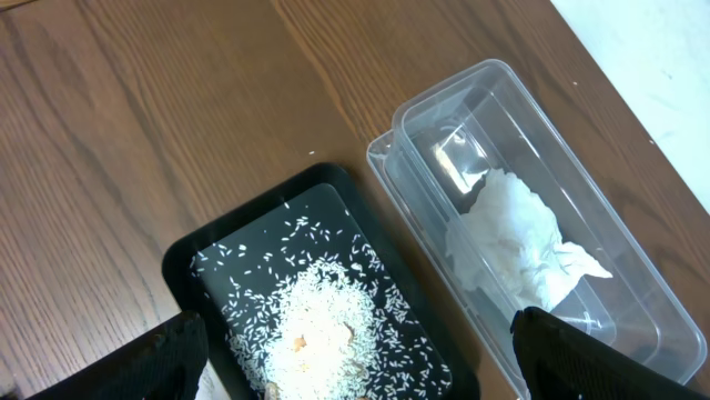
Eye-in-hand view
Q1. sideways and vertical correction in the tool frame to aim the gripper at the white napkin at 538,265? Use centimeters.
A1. right: 18.8; down: 15.1

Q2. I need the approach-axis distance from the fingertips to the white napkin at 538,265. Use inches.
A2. 9.2

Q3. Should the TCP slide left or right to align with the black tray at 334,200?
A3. left

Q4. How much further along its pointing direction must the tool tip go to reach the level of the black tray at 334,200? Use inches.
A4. 11.0

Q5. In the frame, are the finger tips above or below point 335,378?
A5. above

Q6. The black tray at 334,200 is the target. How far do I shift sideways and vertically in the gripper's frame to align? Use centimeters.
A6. left: 2.5; down: 9.9

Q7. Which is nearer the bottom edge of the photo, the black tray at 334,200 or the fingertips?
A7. the fingertips

